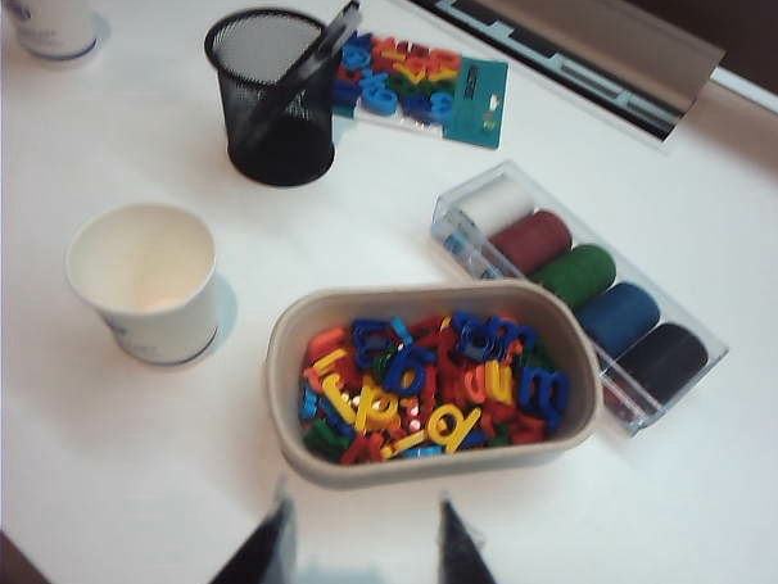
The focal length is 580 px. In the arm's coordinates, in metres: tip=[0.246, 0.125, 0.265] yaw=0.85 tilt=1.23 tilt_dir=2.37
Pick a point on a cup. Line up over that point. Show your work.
Cup: pixel (141, 262)
Going straight down, the gripper lands: below the picture
Gap right in the picture ≈ -0.132 m
Gap up in the picture ≈ 0.191 m
Picture right, in the arm's axes = (cos(yaw), sin(yaw)) = (cos(0.85), sin(0.85)) = (0.660, 0.751)
Picture up, in the arm's axes = (-sin(yaw), cos(yaw)) = (-0.751, 0.660)
Move = gap right × picture right + gap up × picture up = -0.132 × (0.660, 0.751) + 0.191 × (-0.751, 0.660) = (-0.231, 0.027) m
Target = tip + move = (0.246, 0.125) + (-0.231, 0.027) = (0.015, 0.152) m
Distance to move = √((-0.231)² + 0.027²) = 0.233 m
Lined up to begin with (within 0.02 m)? 0.233 ≥ 0.02, so no
